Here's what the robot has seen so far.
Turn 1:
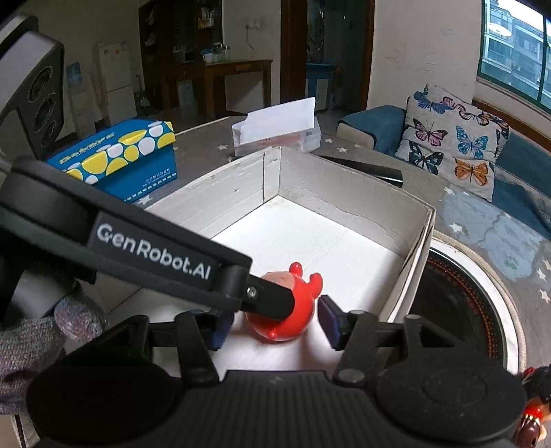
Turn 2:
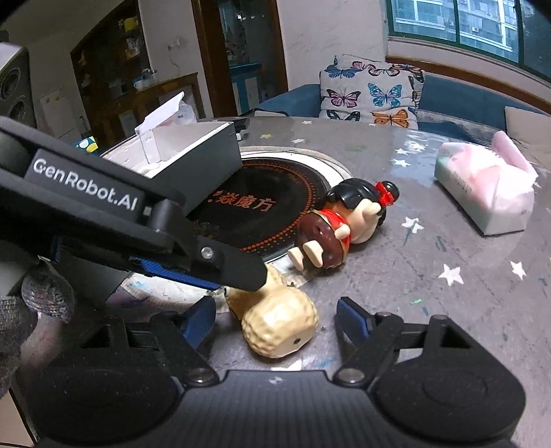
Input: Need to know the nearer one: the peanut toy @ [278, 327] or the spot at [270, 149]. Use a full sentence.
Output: Of the peanut toy @ [278, 327] and the spot at [270, 149], the camera is closer to the peanut toy @ [278, 327].
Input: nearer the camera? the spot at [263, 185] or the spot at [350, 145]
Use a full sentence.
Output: Measured from the camera, the closer of the spot at [263, 185] and the spot at [350, 145] is the spot at [263, 185].
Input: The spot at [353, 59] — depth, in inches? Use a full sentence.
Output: The spot at [353, 59] lies at roughly 53.3 in from the camera.
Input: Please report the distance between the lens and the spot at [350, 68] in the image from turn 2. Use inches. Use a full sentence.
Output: The spot at [350, 68] in the image from turn 2 is at a depth of 52.6 in.
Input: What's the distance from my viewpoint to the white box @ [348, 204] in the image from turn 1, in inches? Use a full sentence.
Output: In camera coordinates, the white box @ [348, 204] in the image from turn 1 has a depth of 10.7 in.
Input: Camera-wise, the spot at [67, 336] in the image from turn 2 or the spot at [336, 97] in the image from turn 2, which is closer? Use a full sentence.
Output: Of the spot at [67, 336] in the image from turn 2 and the spot at [336, 97] in the image from turn 2, the shallower in depth is the spot at [67, 336] in the image from turn 2.
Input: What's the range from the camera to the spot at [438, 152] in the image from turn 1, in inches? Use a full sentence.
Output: Seen from the camera, the spot at [438, 152] in the image from turn 1 lies at a depth of 44.9 in.
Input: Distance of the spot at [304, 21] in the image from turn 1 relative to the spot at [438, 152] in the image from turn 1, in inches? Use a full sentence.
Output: The actual distance between the spot at [438, 152] in the image from turn 1 and the spot at [304, 21] in the image from turn 1 is close to 71.4 in.
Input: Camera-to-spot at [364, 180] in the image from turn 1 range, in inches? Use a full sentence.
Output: The spot at [364, 180] in the image from turn 1 has a depth from the camera of 9.7 in.
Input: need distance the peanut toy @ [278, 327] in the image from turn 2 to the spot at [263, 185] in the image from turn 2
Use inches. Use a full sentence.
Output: The distance separating the peanut toy @ [278, 327] in the image from turn 2 and the spot at [263, 185] in the image from turn 2 is roughly 9.4 in.
